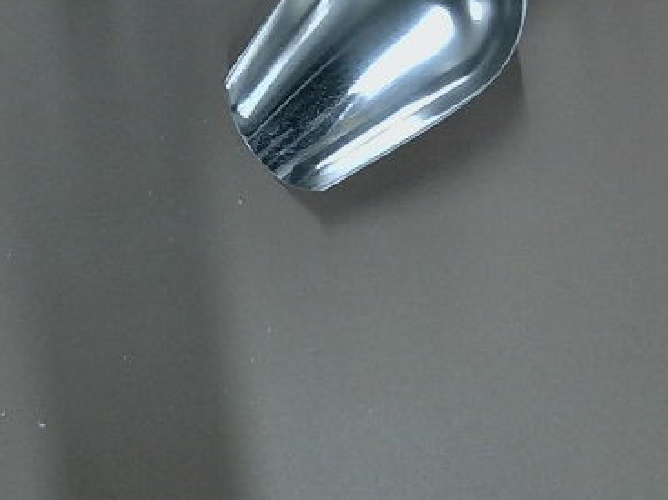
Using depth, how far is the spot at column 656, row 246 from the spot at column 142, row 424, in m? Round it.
0.26
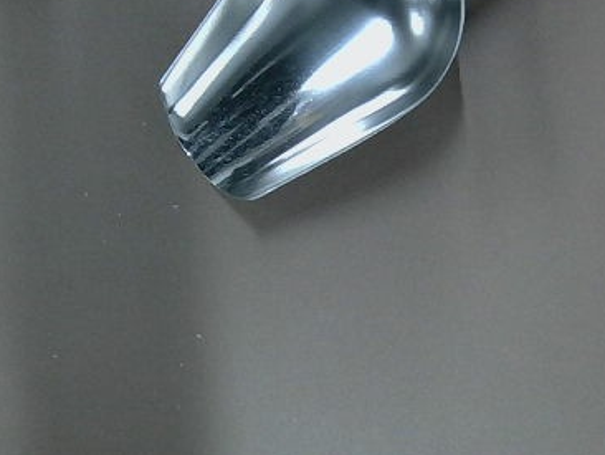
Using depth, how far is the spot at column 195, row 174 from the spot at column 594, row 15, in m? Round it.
0.20
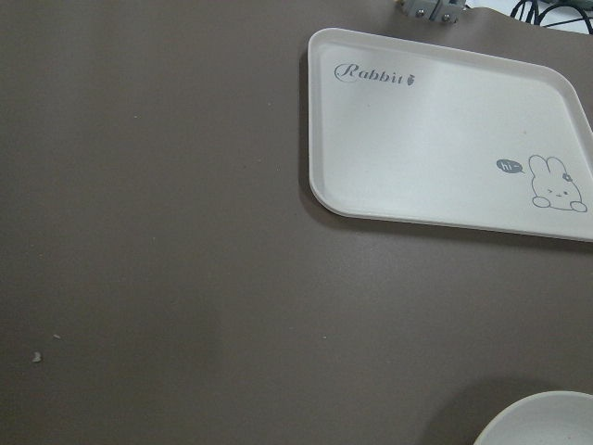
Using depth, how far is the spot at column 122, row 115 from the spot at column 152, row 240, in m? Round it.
0.12
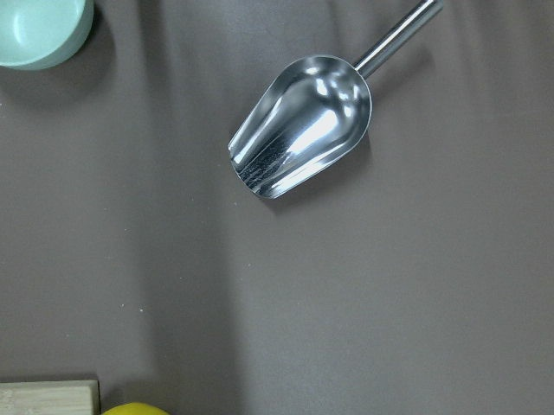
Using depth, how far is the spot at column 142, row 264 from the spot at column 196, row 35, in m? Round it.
0.24
